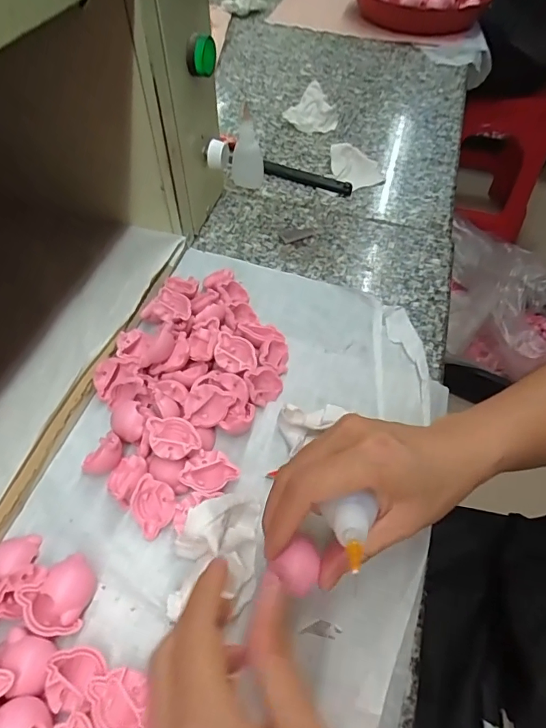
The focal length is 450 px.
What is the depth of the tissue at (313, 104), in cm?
56.9
